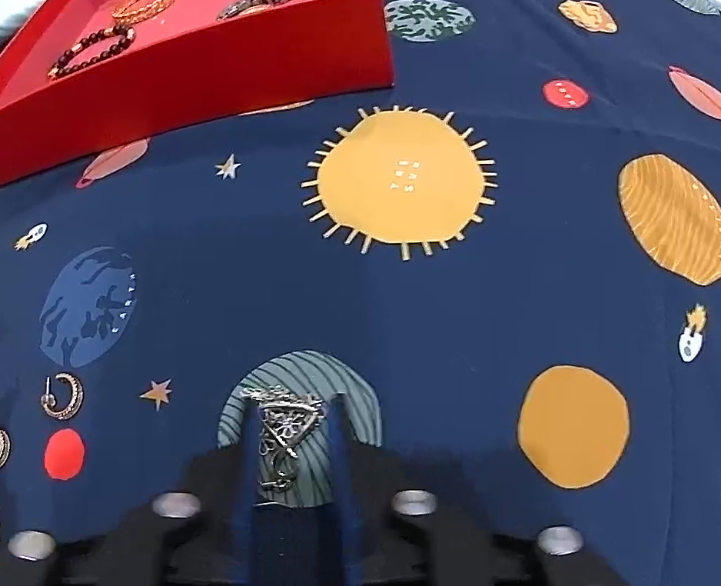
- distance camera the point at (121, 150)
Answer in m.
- 0.207 m.
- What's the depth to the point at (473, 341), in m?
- 0.139 m.
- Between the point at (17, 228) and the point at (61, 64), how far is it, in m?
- 0.164 m.
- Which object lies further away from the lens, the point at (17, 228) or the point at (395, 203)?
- The point at (17, 228).
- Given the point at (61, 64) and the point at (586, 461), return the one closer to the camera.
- The point at (586, 461).
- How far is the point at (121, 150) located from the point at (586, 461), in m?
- 0.234 m.
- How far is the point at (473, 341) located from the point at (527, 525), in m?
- 0.056 m.
